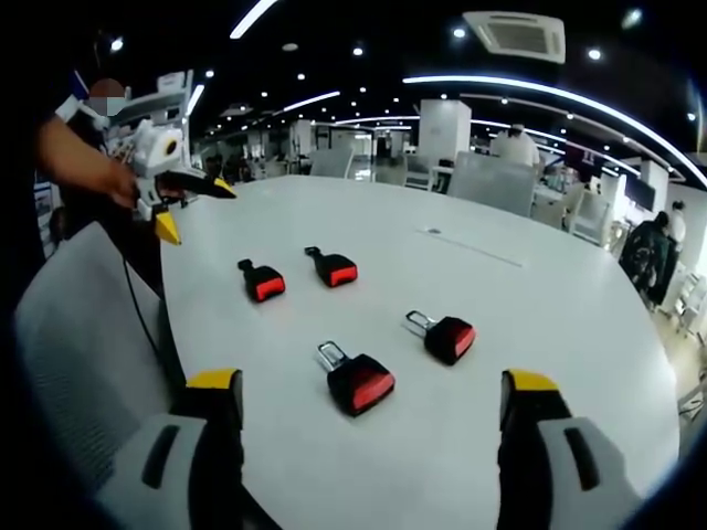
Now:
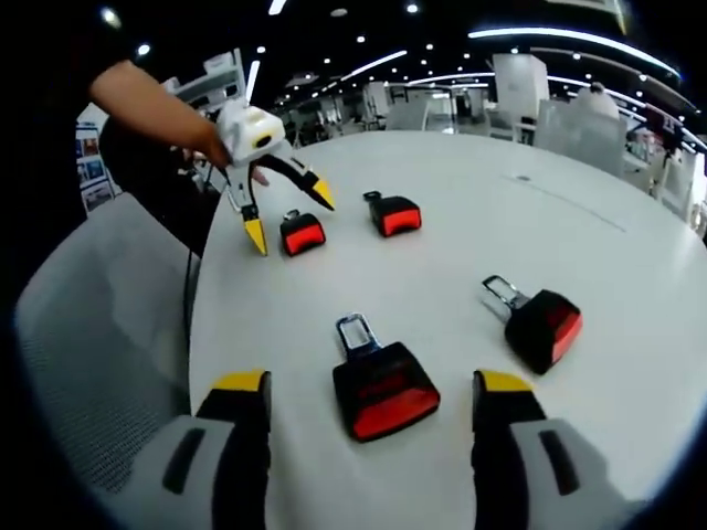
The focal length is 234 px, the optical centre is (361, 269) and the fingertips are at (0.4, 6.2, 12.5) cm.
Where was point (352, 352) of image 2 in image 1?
[336, 362]
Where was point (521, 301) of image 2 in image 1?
[431, 325]
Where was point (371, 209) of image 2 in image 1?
[316, 264]
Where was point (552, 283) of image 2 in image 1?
[455, 312]
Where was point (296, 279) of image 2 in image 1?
[267, 320]
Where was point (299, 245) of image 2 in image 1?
[266, 293]
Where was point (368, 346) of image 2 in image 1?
[344, 358]
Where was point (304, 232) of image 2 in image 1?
[269, 283]
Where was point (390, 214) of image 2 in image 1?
[335, 271]
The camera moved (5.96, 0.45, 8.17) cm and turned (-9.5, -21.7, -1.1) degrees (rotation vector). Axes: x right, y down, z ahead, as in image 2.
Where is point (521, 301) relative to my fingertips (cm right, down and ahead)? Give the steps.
Same point in image 1: (431, 325)
Lens distortion: too large to triangulate
Depth by eye ≈ 14.5 cm
Right of the camera ≈ 12.1 cm
Down from the camera ≈ 2.4 cm
From the fingertips = (right, down, depth) - fingertips = (12.1, 2.4, 14.5) - (0.4, 6.2, 12.5) = (11.7, -3.8, 2.0) cm
Between the fingers? no
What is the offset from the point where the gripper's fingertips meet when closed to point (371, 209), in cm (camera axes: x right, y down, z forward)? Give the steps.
Same point in image 1: (316, 264)
Lens distortion: small
Without the rotation = (316, 264) rotated by (9.5, 21.7, 1.1) degrees = (406, 224)
Disparity in x = 406 - 371 = 35 px
Pixels from centre = 406 - 361 = 45 px
Depth = (focal length × move right - pixels from centre × move ahead) / disparity = (234 × 5.96 - 45 × 8.17) / 35 = (1394.64 - 367.65) / 35 = 1026.99 / 35 = 29.3 cm
Right of the camera ≈ 1.3 cm
Down from the camera ≈ -7.8 cm
From the fingertips = (right, down, depth) - fingertips = (1.3, -7.8, 29.3) - (0.4, 6.2, 12.5) = (0.9, -14.0, 16.8) cm
Between the fingers? no
